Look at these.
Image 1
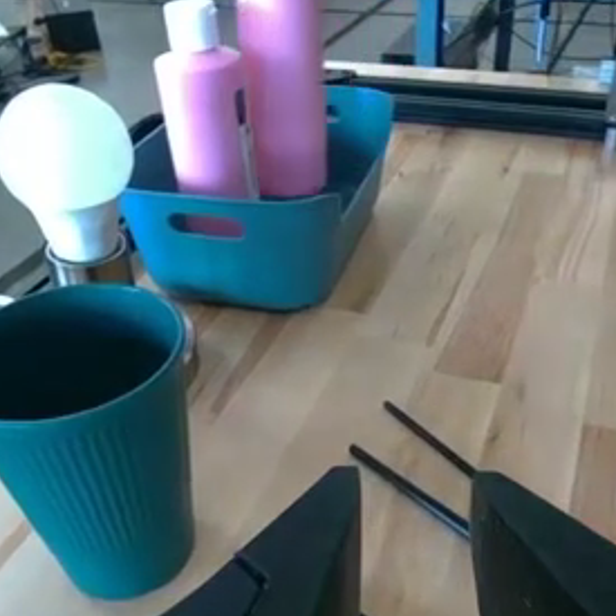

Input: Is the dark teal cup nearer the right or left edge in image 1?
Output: left
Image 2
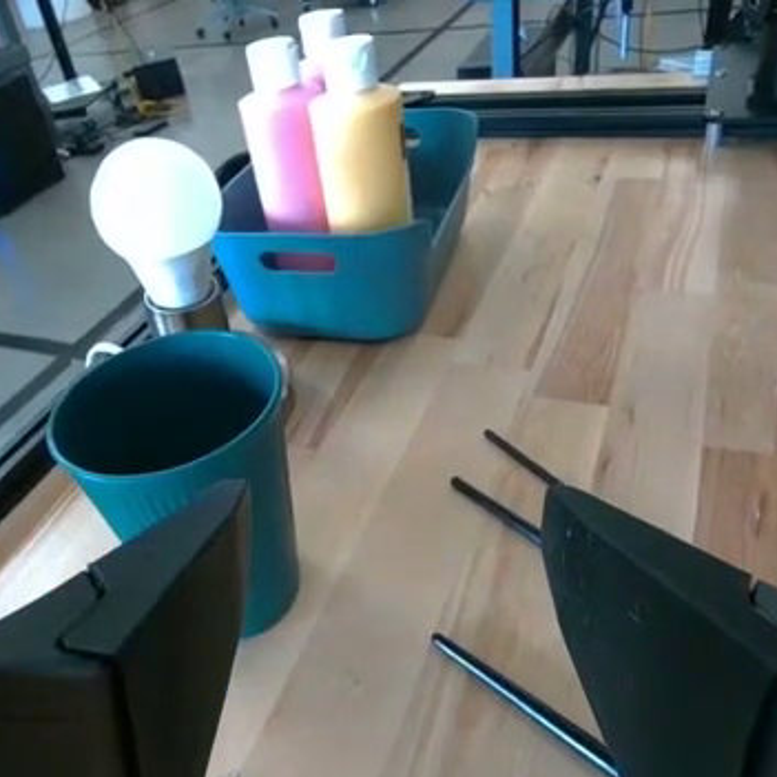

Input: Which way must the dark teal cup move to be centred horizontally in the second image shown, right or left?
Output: right
